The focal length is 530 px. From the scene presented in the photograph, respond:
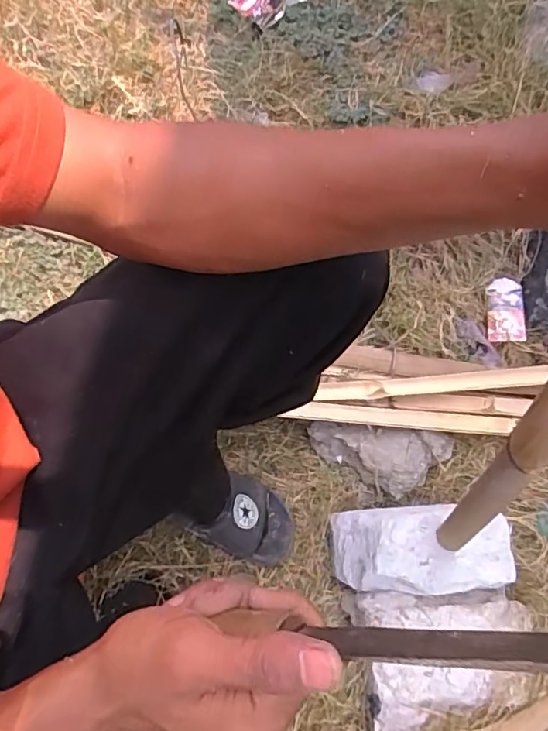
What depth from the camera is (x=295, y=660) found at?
19.4 cm

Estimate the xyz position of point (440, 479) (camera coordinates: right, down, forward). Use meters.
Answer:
(0.224, 0.153, 0.714)

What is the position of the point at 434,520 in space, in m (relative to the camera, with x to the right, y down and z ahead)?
(0.185, 0.179, 0.613)

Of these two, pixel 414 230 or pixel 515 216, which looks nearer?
pixel 515 216

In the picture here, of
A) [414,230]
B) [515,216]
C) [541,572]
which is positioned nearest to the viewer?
[515,216]

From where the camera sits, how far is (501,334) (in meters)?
0.798

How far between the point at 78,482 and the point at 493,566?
1.535ft

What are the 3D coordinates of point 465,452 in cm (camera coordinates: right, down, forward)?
(27.1, 12.3, 75.3)

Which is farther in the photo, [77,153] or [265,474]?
[265,474]

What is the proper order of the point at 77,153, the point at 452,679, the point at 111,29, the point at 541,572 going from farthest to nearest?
the point at 111,29 > the point at 541,572 > the point at 452,679 > the point at 77,153

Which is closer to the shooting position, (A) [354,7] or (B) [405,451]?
(B) [405,451]

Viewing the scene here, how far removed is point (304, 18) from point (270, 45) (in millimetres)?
121

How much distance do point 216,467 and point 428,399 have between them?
317 mm

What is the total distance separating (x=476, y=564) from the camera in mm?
602

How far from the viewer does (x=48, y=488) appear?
386 mm

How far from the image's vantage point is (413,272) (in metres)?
0.856

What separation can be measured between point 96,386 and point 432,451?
489 millimetres

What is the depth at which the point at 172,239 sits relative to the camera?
277mm

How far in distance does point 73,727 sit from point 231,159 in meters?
0.262

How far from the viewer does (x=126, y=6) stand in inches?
43.42

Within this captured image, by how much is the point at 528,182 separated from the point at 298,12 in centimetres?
116.8

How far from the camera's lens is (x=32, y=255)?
860mm

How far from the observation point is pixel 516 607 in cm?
62.8
